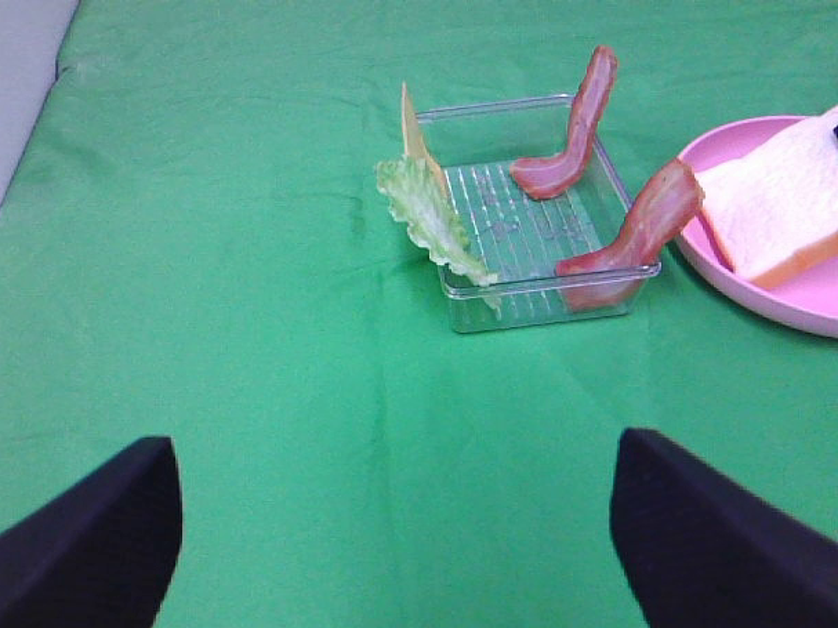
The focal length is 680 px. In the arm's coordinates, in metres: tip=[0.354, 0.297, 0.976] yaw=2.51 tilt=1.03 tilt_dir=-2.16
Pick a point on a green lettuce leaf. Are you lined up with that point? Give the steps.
Green lettuce leaf: at (406, 180)
Spot straight below the gripper: below the image
Error right in the image ≈ 0.001 m
Error up in the image ≈ 0.277 m
Image right, in the arm's axes = (cos(yaw), sin(yaw)) = (cos(2.51), sin(2.51)) = (-0.807, 0.590)
Image up, in the arm's axes = (-sin(yaw), cos(yaw)) = (-0.590, -0.807)
Move = error right × image right + error up × image up = 0.001 × (-0.807, 0.590) + 0.277 × (-0.590, -0.807) = (-0.164, -0.223) m
Target = tip + move = (0.354, 0.297) + (-0.164, -0.223) = (0.190, 0.074) m
Distance to move = √((-0.164)² + (-0.223)²) = 0.277 m
Lined up (within 0.02 m)? 0.277 ≥ 0.02, so no
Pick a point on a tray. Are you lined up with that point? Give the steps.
Tray: at (521, 235)
Spot straight below the gripper: below the image
Error right in the image ≈ 0.085 m
Error up in the image ≈ 0.301 m
Image right, in the arm's axes = (cos(yaw), sin(yaw)) = (cos(2.51), sin(2.51)) = (-0.807, 0.590)
Image up, in the arm's axes = (-sin(yaw), cos(yaw)) = (-0.590, -0.807)
Move = error right × image right + error up × image up = 0.085 × (-0.807, 0.590) + 0.301 × (-0.590, -0.807) = (-0.246, -0.193) m
Target = tip + move = (0.354, 0.297) + (-0.246, -0.193) = (0.108, 0.104) m
Distance to move = √((-0.246)² + (-0.193)²) = 0.313 m
Lined up (within 0.02 m)? 0.313 ≥ 0.02, so no
